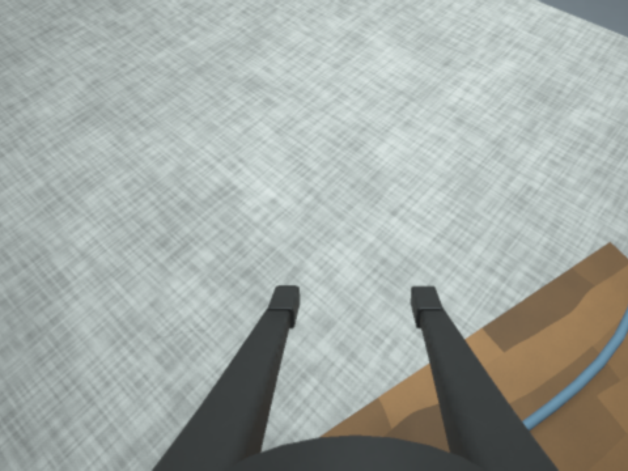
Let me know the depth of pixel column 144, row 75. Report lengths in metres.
0.386

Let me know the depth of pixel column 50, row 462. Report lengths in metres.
0.235

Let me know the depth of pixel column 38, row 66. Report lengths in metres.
0.405

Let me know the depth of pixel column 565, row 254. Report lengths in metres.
0.258

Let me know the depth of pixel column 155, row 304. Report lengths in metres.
0.274

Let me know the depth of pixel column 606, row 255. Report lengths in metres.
0.254

